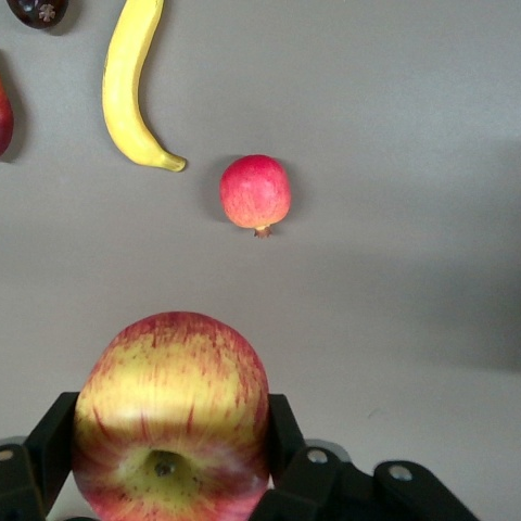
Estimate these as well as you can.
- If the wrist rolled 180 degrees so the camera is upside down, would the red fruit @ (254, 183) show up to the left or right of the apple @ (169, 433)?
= left
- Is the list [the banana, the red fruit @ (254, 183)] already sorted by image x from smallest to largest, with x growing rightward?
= yes
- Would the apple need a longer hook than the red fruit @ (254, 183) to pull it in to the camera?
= no
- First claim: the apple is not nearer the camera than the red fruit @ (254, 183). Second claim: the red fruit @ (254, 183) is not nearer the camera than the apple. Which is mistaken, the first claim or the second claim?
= the first claim
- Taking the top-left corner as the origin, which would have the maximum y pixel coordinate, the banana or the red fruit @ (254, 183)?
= the red fruit
